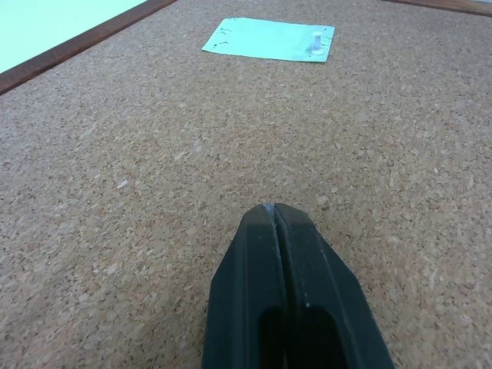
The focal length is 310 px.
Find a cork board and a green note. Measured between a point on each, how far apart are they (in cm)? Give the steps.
Cork board: at (154, 154), depth ~ 12.9 cm
Green note: at (269, 39), depth ~ 18.9 cm
Difference across the image ~ 9.5 cm
Depth difference = 18.9 - 12.9 = 6.0 cm
Total distance = sqrt(difference across the image**2 + depth difference**2) = sqrt(9.5**2 + 6.0**2) = 11.2 cm
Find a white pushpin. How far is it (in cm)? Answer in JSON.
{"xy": [317, 45], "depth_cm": 18.1}
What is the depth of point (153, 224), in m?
0.106
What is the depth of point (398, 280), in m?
0.090
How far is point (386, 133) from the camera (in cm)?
13.1
